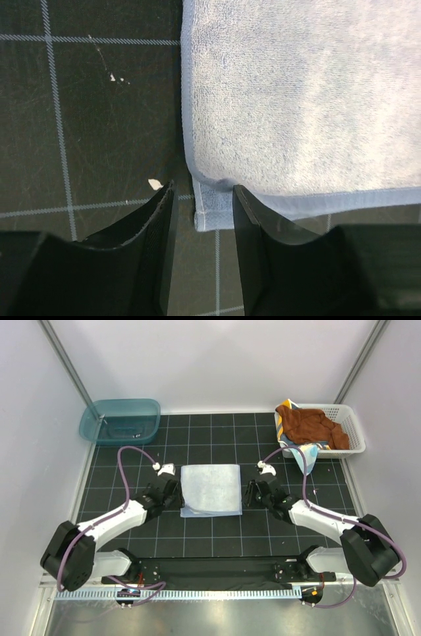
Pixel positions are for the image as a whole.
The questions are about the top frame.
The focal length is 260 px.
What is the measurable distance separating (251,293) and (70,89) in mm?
154

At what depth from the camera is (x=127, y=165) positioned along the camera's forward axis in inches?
7.05

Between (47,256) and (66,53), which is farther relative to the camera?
(66,53)

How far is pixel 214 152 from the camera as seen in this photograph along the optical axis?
185mm

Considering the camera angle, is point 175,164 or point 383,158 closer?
point 175,164

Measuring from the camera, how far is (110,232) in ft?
0.26

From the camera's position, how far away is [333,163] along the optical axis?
0.22 metres

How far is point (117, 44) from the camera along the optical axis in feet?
0.53

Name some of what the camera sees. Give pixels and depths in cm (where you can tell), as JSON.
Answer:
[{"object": "white crumb", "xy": [156, 184]}, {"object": "black gridded mat", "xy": [99, 118], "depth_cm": 16.9}, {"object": "pale blue towel", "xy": [296, 98], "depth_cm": 19.9}]

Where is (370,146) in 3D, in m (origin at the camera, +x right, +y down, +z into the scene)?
(0.140, -0.011, 0.225)

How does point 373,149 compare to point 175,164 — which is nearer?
point 175,164

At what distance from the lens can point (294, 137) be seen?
0.677 feet

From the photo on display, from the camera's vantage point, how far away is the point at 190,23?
17.0 centimetres

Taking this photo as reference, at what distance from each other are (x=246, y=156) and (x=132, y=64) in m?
0.10

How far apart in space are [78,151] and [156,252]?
0.11m

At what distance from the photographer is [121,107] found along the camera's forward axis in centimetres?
17.1

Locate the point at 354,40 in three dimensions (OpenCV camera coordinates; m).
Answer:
(0.113, -0.094, 0.201)

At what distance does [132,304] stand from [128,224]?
0.087 ft
